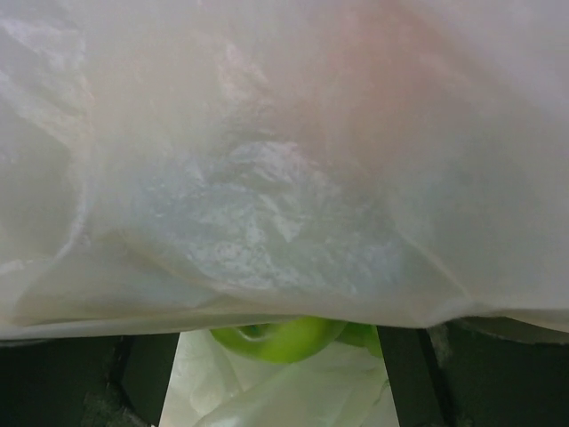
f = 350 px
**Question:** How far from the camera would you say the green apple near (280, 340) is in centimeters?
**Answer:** 11.4 centimeters

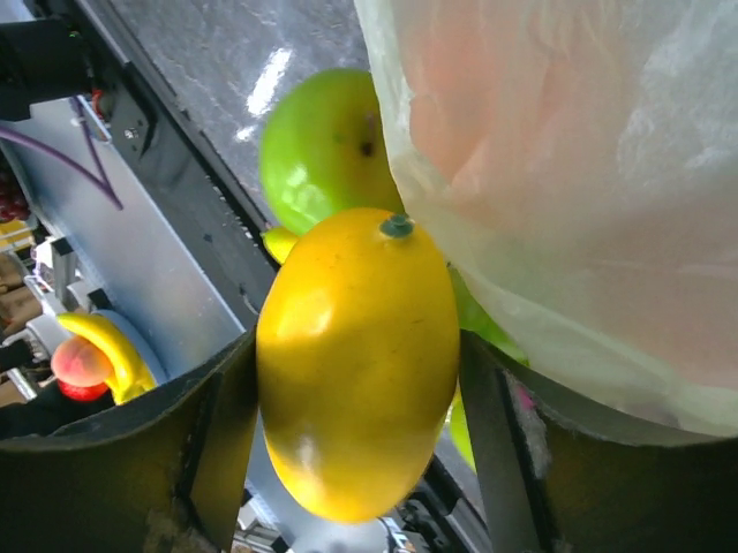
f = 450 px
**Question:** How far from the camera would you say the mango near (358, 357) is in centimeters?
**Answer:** 11.2 centimeters

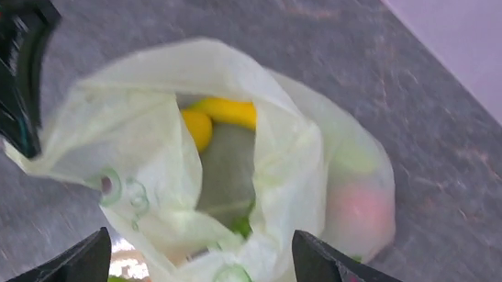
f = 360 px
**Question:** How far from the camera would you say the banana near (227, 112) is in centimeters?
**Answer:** 45.4 centimeters

